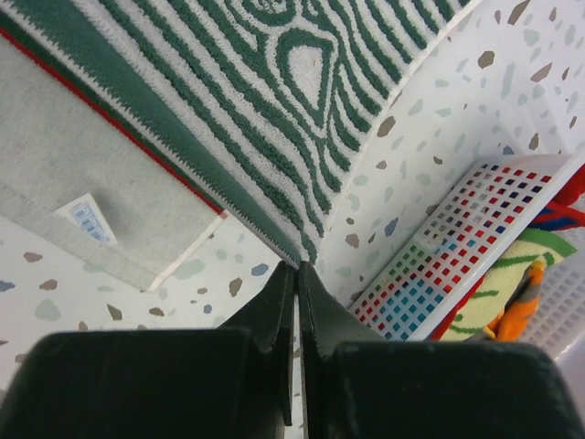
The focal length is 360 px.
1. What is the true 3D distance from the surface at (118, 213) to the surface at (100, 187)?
around 2.1 cm
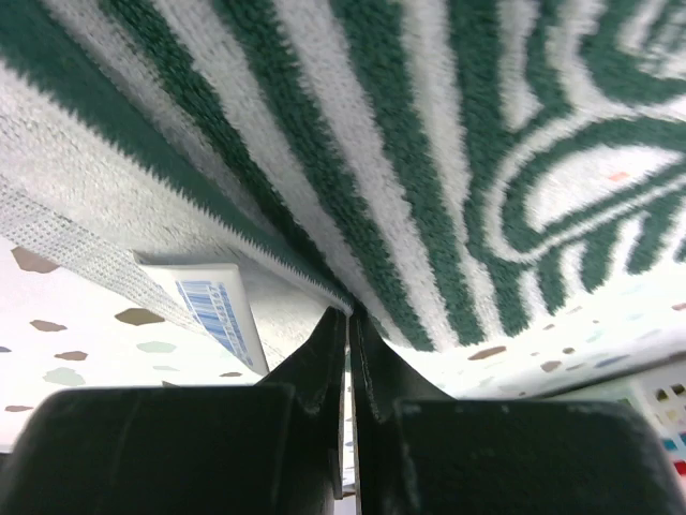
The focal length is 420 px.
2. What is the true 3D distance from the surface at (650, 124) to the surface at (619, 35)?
around 3.1 cm
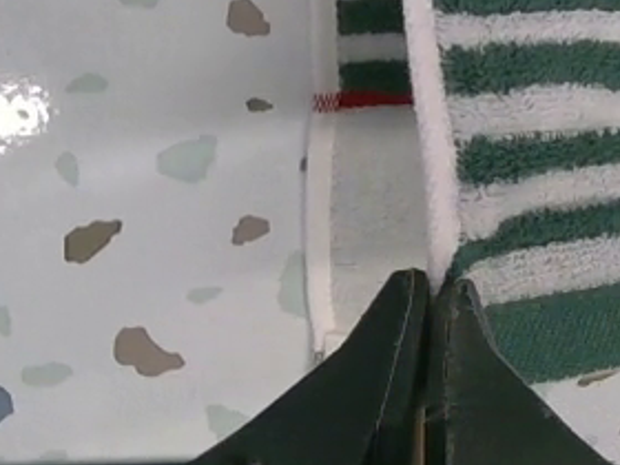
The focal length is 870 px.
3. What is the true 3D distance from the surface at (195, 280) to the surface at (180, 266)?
around 0.6 cm
